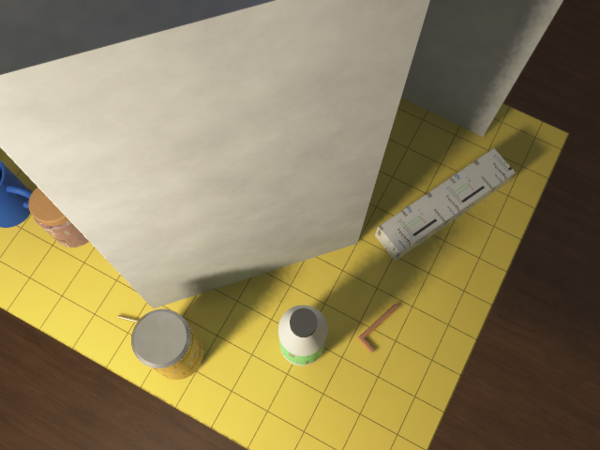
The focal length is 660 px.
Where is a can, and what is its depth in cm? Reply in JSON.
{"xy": [167, 344], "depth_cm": 72.6}
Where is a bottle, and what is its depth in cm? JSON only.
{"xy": [302, 335], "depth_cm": 70.7}
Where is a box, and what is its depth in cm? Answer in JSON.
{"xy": [443, 203], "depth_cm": 87.5}
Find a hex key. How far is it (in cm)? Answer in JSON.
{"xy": [375, 326], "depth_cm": 85.1}
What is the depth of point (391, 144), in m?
0.945
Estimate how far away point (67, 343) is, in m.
0.846
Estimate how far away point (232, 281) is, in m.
0.866
